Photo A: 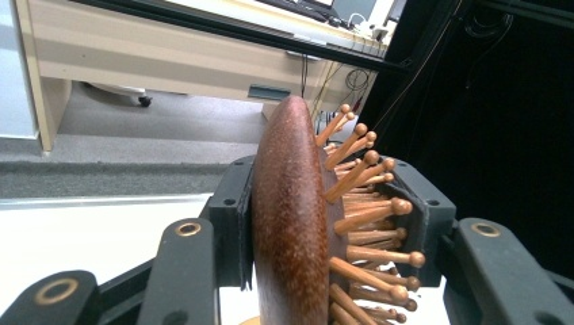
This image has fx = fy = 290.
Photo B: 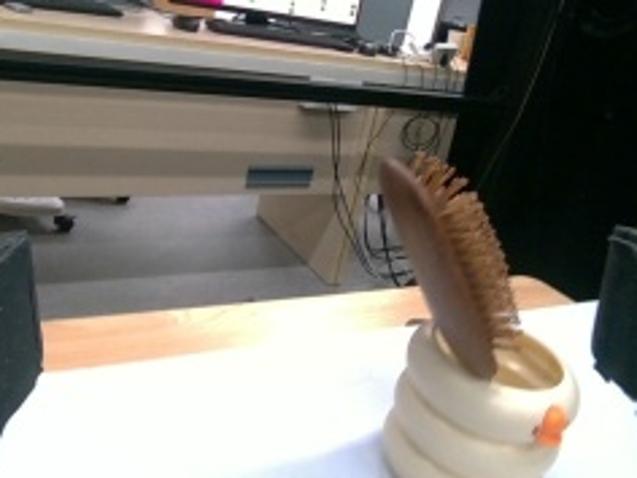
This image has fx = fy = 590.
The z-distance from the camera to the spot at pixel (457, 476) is 14 inches.
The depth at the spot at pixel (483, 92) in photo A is 46 inches.
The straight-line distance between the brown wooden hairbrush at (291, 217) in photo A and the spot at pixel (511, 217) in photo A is 53 inches.
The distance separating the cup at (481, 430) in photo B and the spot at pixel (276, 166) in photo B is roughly 55 inches.
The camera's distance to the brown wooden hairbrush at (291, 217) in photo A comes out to 3 inches.
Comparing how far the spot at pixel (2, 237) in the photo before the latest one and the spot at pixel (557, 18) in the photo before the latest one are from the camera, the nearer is the spot at pixel (2, 237) in the photo before the latest one.
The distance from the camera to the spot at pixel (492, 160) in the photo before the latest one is 46 inches.
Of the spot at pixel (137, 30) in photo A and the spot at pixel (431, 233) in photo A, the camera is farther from the spot at pixel (137, 30) in photo A.
